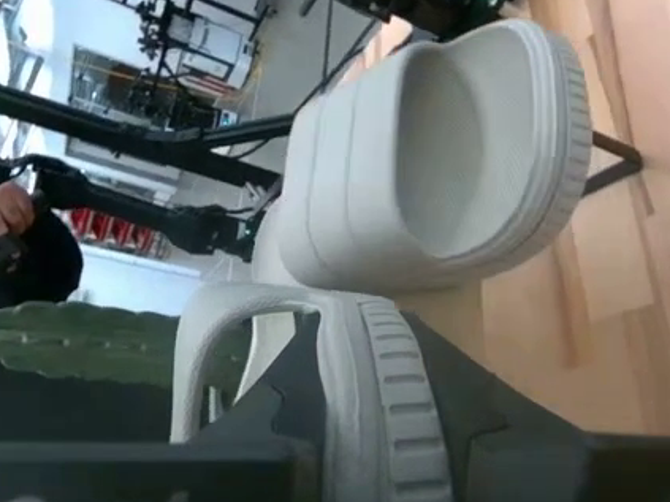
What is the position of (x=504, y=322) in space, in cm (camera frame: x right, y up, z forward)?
(12.5, -5.3, 38.8)

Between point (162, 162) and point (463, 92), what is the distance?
1.950 ft

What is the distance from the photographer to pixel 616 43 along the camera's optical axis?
0.359 metres

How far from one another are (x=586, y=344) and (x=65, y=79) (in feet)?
18.819

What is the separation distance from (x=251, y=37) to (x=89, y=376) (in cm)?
532.0

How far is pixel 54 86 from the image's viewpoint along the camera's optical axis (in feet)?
16.287

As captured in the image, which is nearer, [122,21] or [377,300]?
[377,300]

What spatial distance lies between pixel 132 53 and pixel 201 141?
16.859 feet

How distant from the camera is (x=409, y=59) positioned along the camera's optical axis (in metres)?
0.206

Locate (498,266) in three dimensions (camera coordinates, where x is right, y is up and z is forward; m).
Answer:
(0.056, -0.005, 0.182)

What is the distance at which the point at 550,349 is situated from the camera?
1.139 feet

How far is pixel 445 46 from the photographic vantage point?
8.42 inches

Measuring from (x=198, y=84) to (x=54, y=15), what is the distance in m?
1.475

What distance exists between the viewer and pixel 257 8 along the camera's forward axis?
199.49 inches

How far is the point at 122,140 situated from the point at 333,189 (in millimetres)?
569

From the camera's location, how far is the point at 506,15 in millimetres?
465

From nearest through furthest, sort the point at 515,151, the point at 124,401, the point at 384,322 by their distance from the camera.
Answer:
the point at 384,322
the point at 515,151
the point at 124,401

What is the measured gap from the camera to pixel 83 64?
4.988 meters

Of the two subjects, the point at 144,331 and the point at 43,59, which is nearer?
the point at 144,331

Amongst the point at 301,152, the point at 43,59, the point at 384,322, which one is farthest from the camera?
the point at 43,59

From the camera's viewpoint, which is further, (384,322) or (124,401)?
(124,401)

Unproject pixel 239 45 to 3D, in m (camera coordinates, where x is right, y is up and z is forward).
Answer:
(-0.983, 2.120, 5.211)

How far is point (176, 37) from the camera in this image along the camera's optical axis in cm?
510.6
